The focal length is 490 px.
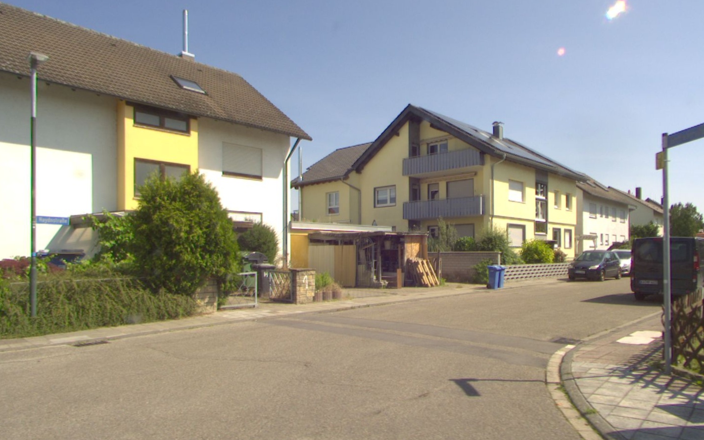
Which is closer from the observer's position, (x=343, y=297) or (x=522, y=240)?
(x=343, y=297)

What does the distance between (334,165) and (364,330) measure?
30.2 meters

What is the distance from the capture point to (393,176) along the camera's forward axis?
33579mm

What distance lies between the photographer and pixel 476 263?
23.8 meters

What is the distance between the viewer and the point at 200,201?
12.1m

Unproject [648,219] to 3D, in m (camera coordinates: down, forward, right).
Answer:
(-0.09, 64.93, 41.00)

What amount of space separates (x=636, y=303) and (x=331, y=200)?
1004 inches

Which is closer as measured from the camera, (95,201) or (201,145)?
(95,201)

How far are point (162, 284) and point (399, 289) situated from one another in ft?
34.6

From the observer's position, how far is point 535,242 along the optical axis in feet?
93.2

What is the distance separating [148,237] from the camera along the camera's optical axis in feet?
38.4

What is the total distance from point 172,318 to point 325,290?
16.9ft

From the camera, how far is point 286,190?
23002 millimetres

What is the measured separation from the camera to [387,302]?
15.1m

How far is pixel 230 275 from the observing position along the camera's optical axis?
12.8m

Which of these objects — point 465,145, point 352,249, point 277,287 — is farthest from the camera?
point 465,145

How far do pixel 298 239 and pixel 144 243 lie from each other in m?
12.9

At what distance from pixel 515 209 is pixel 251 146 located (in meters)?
17.2

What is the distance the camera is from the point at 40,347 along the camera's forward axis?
27.7ft

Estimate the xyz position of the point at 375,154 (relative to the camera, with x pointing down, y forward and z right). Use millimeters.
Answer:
(-4413, 34615, 1727)

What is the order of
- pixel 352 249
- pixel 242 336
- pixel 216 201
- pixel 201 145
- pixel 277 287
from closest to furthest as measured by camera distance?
pixel 242 336
pixel 216 201
pixel 277 287
pixel 201 145
pixel 352 249

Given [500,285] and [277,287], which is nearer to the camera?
[277,287]

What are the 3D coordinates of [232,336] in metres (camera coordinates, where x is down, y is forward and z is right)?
(2.11, 9.16, -2.23)
